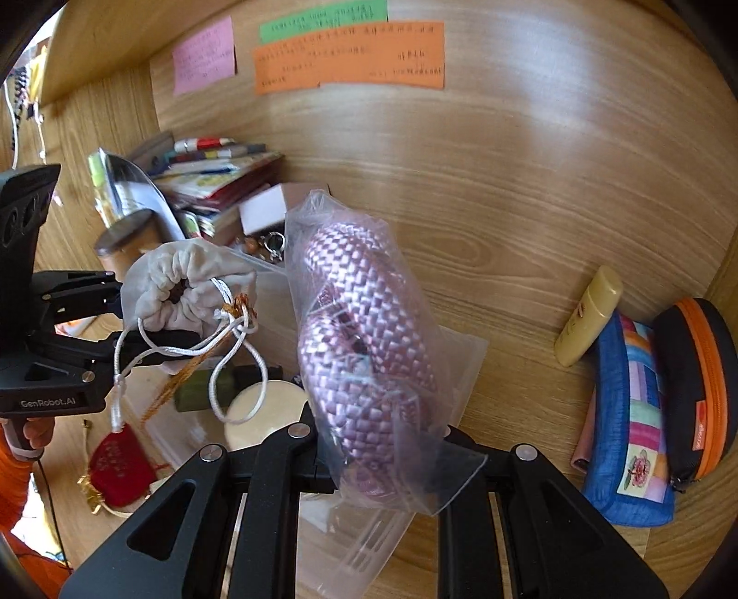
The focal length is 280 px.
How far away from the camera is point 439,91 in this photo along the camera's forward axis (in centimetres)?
17.6

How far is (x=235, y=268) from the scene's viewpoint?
13.3cm

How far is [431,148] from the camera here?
0.704 feet

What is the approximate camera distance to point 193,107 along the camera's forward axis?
0.277 metres

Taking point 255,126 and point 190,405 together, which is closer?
point 190,405

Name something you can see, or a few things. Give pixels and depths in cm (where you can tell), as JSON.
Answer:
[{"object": "blue pouch", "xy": [631, 424]}, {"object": "orange-trimmed case", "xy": [700, 382]}, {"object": "yellow bottle", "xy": [586, 317], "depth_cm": 18.8}, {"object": "red charm", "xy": [119, 465]}]

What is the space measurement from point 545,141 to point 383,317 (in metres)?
0.211

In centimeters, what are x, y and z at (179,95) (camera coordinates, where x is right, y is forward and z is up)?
(-27.4, 26.9, 31.4)

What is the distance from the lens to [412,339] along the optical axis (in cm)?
6.8

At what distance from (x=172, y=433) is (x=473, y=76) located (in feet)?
1.259

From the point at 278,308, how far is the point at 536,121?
0.981 ft

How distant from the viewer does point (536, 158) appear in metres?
0.175

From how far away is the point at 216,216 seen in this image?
0.827 feet

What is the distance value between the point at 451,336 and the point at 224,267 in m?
0.135

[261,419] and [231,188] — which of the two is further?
[231,188]

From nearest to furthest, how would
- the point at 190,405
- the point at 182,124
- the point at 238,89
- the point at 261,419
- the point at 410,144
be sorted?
the point at 261,419, the point at 190,405, the point at 410,144, the point at 238,89, the point at 182,124

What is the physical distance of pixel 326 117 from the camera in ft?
0.768

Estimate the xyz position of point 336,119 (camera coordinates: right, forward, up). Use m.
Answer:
(-0.027, 0.231, 0.180)
